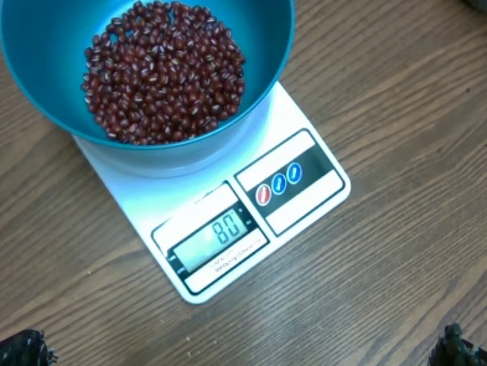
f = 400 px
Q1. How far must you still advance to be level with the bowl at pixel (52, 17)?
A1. roughly 22.0 centimetres

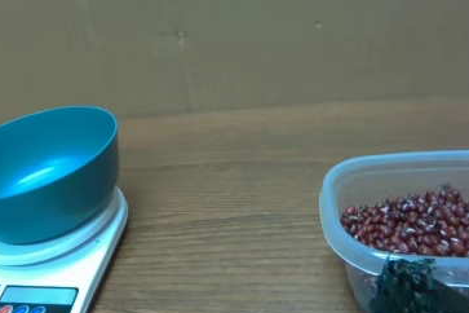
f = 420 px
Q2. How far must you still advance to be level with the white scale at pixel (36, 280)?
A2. roughly 19.0 centimetres

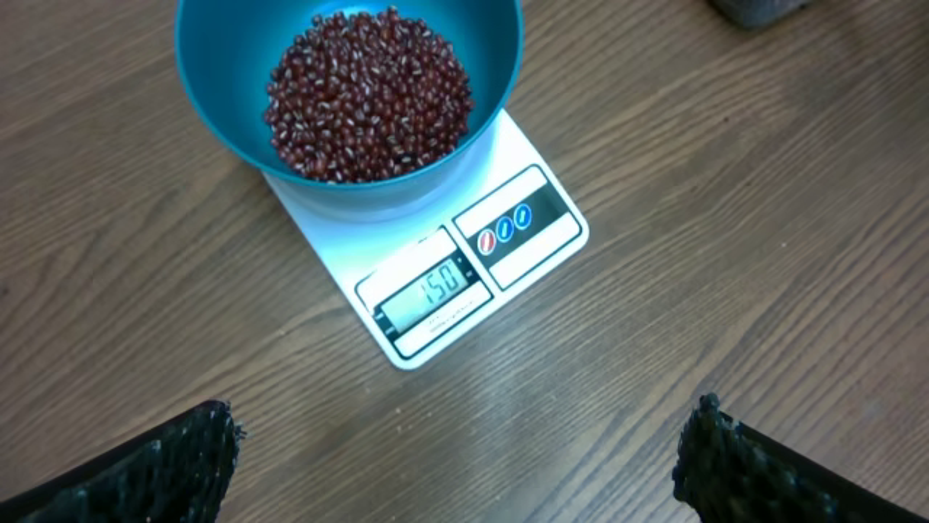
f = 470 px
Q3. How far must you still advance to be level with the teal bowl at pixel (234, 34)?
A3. roughly 21.6 centimetres

